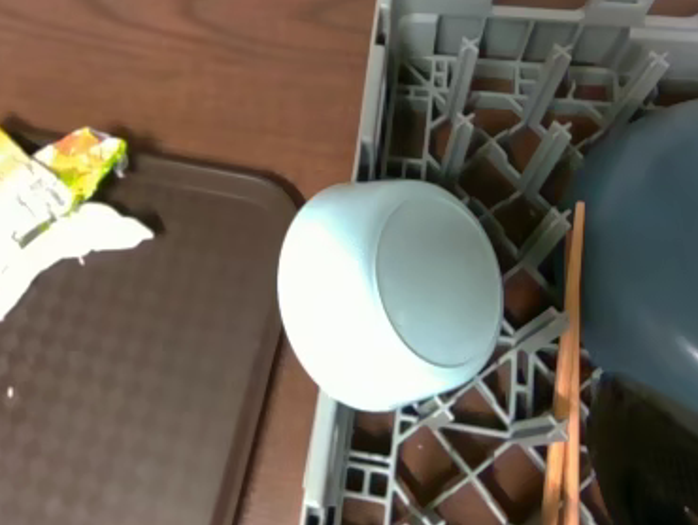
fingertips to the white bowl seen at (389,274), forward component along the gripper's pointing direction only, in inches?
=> 6.3 inches
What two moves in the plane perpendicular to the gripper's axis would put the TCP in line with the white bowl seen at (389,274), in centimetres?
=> right 4.8 centimetres and down 6.9 centimetres
